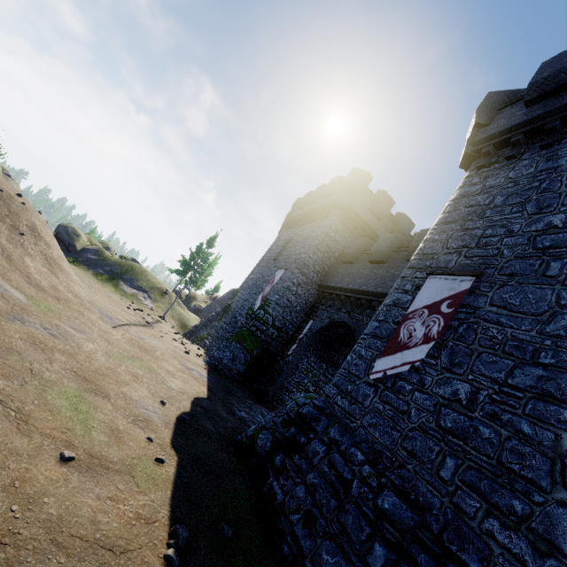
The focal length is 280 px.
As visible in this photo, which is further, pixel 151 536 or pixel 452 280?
pixel 452 280

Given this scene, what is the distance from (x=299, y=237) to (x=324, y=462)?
18.9 meters

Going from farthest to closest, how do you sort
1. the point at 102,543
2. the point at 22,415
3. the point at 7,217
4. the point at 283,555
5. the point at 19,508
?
1. the point at 7,217
2. the point at 283,555
3. the point at 22,415
4. the point at 102,543
5. the point at 19,508

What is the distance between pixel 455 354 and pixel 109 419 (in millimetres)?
8124

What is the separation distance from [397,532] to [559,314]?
17.4 ft

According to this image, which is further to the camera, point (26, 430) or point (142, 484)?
point (142, 484)

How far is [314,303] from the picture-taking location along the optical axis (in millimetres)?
20547

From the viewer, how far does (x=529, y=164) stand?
899cm

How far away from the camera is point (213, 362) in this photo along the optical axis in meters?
17.4

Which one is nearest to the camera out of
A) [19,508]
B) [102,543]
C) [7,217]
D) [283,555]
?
[19,508]

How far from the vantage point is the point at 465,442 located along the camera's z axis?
5.59 meters

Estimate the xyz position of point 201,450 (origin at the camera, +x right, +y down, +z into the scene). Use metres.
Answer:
(-2.17, 4.42, 7.50)

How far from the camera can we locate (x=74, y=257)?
90.3 feet

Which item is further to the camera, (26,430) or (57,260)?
(57,260)

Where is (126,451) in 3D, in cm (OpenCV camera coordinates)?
(-314, 335, 565)

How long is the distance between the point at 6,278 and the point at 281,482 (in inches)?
413

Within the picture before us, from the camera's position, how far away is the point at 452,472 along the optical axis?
5.45 m

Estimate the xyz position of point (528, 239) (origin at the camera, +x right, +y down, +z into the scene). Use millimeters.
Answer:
(6345, -1136, 7344)

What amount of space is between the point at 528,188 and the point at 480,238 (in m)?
1.96

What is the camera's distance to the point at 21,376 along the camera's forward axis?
18.4 feet

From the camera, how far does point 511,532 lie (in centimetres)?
439

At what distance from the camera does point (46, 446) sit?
178 inches

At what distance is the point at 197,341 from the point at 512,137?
22855 mm
